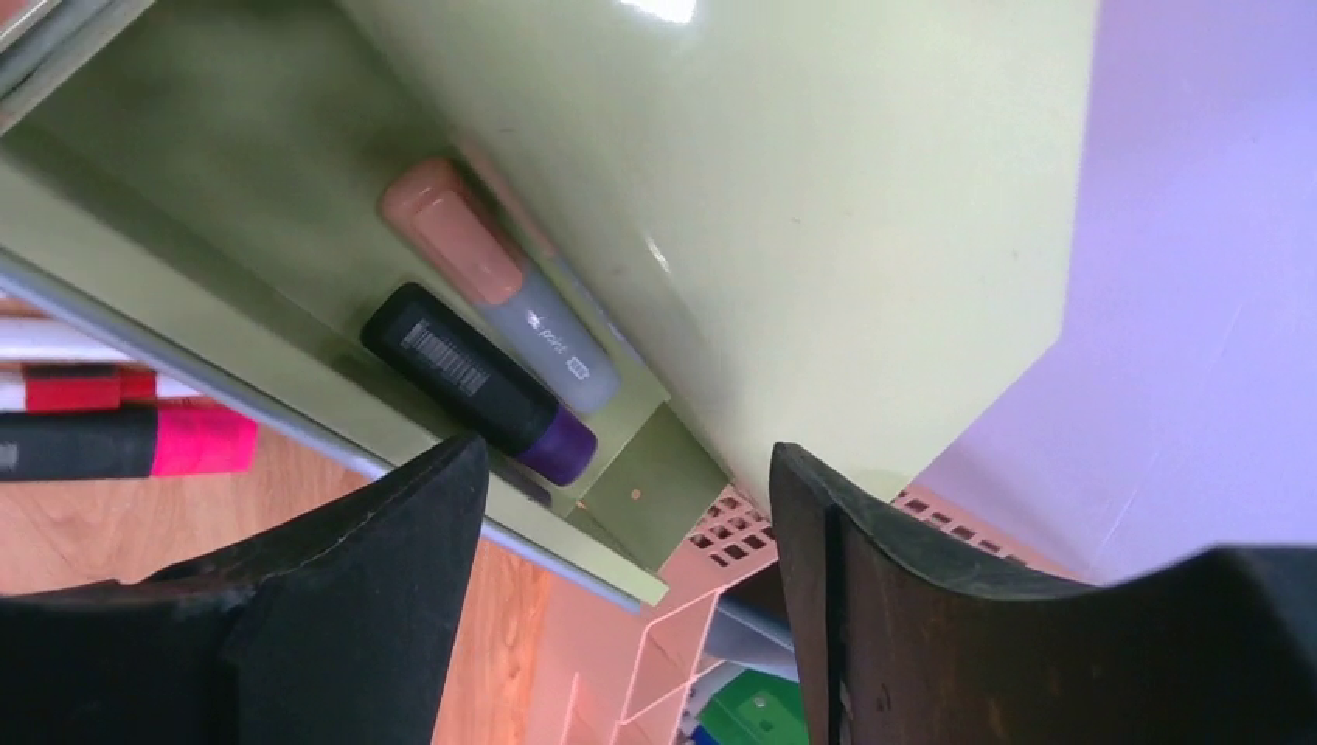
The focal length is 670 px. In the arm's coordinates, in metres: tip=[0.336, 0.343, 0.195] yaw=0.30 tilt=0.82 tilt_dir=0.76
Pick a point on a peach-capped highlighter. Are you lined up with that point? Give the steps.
Peach-capped highlighter: at (432, 208)
Where the gripper would land if lowered straight down: (443, 325)
Gap right in the picture ≈ 0.002 m
Gap up in the picture ≈ 0.037 m
Picture right, in the arm's axes = (cos(yaw), sin(yaw)) = (cos(0.30), sin(0.30)) = (0.955, 0.296)
Picture up, in the arm's axes = (-sin(yaw), cos(yaw)) = (-0.296, 0.955)
Move = gap right × picture right + gap up × picture up = 0.002 × (0.955, 0.296) + 0.037 × (-0.296, 0.955) = (-0.009, 0.036) m
Target = tip + move = (0.336, 0.343) + (-0.009, 0.036) = (0.327, 0.379) m
Distance to move = √((-0.009)² + 0.036²) = 0.037 m
Lined up (within 0.02 m)? 0.037 ≥ 0.02, so no
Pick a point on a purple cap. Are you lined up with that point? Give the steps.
Purple cap: at (559, 453)
Where the gripper would land if lowered straight down: (443, 325)
Gap right in the picture ≈ 0.034 m
Gap up in the picture ≈ -0.064 m
Picture right, in the arm's axes = (cos(yaw), sin(yaw)) = (cos(0.30), sin(0.30)) = (0.955, 0.296)
Picture up, in the arm's axes = (-sin(yaw), cos(yaw)) = (-0.296, 0.955)
Move = gap right × picture right + gap up × picture up = 0.034 × (0.955, 0.296) + (-0.064) × (-0.296, 0.955) = (0.051, -0.051) m
Target = tip + move = (0.336, 0.343) + (0.051, -0.051) = (0.387, 0.292) m
Distance to move = √(0.051² + (-0.051)²) = 0.072 m
Lined up (within 0.02 m)? 0.072 ≥ 0.02, so no
